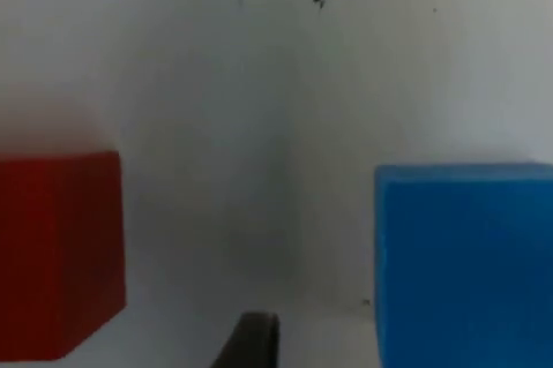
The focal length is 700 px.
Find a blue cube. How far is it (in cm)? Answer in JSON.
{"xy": [490, 248], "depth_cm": 16.3}
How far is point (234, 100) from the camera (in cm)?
21.5
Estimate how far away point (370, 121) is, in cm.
21.3
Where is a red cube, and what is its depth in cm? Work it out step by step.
Position in the image: (30, 231)
Opposite edges: (24, 158), (31, 359)
Size in pixels = sqrt((31 - 24)^2 + (359 - 158)^2) = 201 px
Actual size ≈ 4.8 cm
Distance from the camera = focal length * actual size / size in pixels = 700 * 4.8 / 201 = 16.7 cm
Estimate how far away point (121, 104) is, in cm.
21.8
